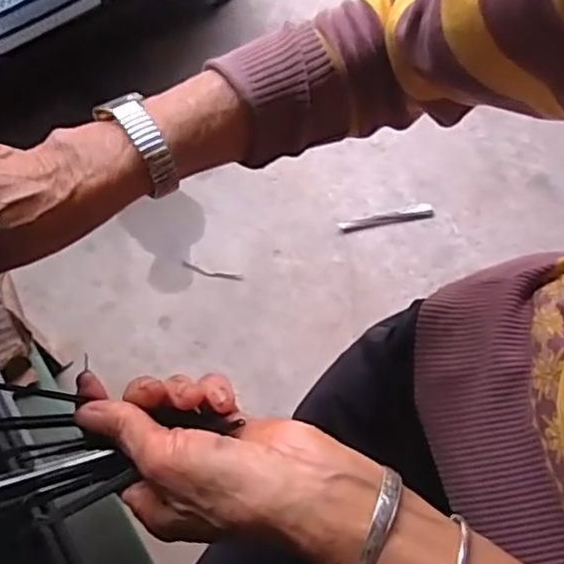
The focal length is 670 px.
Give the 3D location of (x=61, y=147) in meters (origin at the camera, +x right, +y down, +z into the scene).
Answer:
(-0.113, -0.069, 0.340)

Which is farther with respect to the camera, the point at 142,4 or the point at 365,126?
the point at 142,4

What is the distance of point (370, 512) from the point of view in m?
0.28

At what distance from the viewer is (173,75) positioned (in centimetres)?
132.9

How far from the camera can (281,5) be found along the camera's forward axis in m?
1.40

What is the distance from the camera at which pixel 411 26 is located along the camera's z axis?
0.35 meters

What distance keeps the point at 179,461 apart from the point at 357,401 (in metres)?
0.20

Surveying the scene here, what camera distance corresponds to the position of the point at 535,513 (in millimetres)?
377

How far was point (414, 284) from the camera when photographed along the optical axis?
3.748 feet

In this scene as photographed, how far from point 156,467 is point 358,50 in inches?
9.64

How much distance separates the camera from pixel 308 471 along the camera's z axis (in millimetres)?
281

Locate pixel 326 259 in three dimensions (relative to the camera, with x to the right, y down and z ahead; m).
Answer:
(0.077, -0.040, 1.156)

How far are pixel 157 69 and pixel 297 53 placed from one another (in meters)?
1.01

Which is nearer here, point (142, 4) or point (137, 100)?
point (137, 100)

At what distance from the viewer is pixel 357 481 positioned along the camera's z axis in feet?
0.93

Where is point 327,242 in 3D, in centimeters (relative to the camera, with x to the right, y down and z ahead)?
(8.0, -7.0, 116.8)

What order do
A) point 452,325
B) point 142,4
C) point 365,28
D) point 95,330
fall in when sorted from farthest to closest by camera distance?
point 142,4
point 95,330
point 452,325
point 365,28

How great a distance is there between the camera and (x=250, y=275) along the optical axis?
113.8 cm

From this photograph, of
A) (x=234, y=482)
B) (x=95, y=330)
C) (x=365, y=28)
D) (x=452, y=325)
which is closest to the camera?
(x=234, y=482)

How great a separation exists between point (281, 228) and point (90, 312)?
350 millimetres

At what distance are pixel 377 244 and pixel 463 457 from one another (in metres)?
0.78

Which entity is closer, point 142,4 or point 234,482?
point 234,482

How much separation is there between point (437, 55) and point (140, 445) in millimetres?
239
